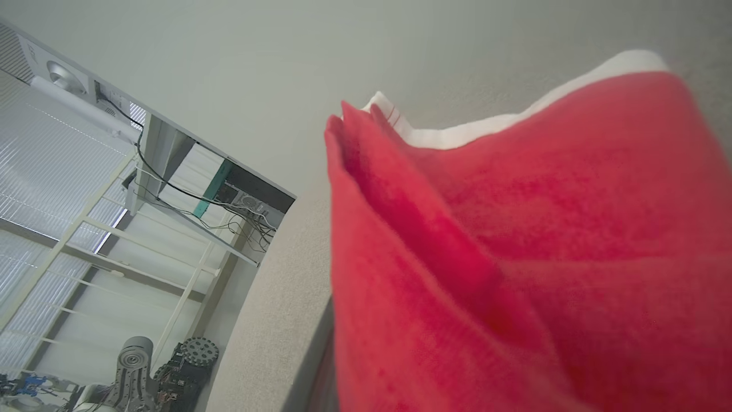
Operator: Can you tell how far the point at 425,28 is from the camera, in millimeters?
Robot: 515 millimeters
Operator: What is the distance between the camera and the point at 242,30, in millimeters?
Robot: 576 millimeters
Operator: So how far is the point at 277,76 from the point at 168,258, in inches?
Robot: 76.8 inches
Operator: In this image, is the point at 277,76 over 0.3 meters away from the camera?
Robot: yes
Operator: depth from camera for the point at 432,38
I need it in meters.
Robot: 0.525 meters
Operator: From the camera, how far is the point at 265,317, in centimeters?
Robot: 41.0 centimeters
